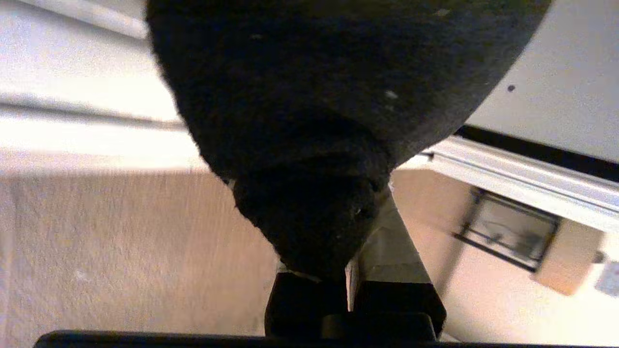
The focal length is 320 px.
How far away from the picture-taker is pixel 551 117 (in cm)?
47.6

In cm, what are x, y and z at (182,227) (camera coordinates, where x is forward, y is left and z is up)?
(31.5, 12.8, -5.0)

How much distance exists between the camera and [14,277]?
21.6 centimetres

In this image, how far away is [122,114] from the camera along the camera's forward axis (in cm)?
17.1

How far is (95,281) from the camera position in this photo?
26.0 cm

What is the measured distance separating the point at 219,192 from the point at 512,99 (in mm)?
477

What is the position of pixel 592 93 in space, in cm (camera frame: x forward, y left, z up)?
(44.5, -40.3, 12.0)

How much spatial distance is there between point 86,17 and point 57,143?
0.205 feet

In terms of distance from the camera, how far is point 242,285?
1.381 feet

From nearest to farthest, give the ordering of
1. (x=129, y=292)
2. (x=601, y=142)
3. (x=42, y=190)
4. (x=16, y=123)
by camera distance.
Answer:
(x=16, y=123) → (x=42, y=190) → (x=129, y=292) → (x=601, y=142)

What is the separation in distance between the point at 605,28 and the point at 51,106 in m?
0.627

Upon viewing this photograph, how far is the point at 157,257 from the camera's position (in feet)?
0.990

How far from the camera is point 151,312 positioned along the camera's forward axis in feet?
1.037

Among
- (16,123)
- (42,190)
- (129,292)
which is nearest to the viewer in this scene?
(16,123)

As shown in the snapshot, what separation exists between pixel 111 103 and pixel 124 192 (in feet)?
0.379

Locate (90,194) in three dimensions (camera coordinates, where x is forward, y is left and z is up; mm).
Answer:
(237, 167, -13)

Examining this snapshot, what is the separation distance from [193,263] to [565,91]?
22.26 inches

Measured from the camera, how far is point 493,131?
0.527 metres

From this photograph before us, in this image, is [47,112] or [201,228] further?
[201,228]

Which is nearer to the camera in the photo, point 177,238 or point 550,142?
point 177,238

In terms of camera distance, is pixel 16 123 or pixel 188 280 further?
pixel 188 280

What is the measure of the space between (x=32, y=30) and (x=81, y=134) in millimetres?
49

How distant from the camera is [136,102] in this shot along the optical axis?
6.87 inches
